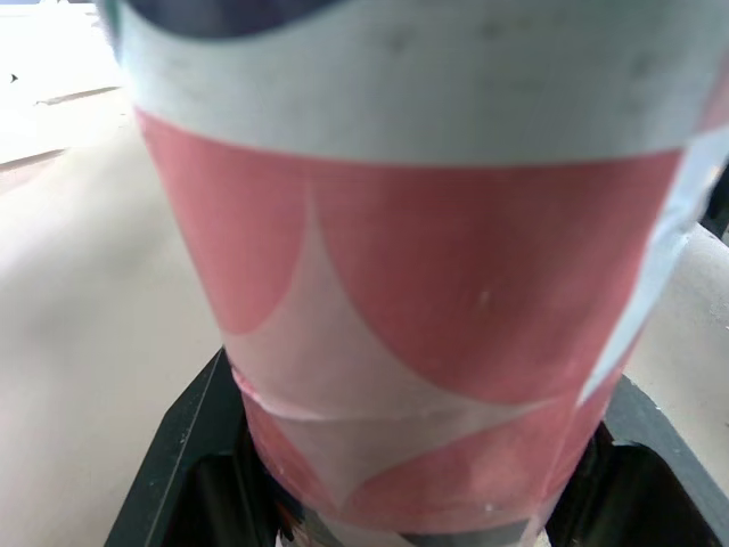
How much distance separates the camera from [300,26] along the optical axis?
0.04 metres

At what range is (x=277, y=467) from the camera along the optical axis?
0.201ft

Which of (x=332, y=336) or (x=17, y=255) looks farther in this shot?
(x=17, y=255)

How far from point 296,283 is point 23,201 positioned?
0.20 m

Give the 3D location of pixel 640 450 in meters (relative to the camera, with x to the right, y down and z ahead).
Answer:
(0.037, 0.024, 0.059)

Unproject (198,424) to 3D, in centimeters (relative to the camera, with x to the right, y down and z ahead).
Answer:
(-2.4, 2.1, 6.3)

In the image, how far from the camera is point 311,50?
0.133ft

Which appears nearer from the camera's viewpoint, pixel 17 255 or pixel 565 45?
pixel 565 45

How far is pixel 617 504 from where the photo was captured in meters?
0.06

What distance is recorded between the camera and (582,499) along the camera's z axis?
6.4 cm

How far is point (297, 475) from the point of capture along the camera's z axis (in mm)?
59

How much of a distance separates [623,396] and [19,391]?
0.13 meters

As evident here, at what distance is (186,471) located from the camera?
0.187ft

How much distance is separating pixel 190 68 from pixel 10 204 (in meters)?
0.19

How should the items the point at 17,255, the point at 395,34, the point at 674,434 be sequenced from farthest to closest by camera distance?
the point at 17,255 → the point at 674,434 → the point at 395,34

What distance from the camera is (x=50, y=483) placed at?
9.4 cm

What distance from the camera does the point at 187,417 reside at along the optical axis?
64 mm

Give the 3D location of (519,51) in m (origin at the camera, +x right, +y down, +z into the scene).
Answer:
(0.014, -0.020, 0.039)

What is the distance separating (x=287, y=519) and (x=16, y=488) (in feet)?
0.22

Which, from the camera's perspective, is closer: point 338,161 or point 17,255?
point 338,161

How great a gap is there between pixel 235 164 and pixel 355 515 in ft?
0.15

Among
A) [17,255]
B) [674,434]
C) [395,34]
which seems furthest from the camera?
[17,255]
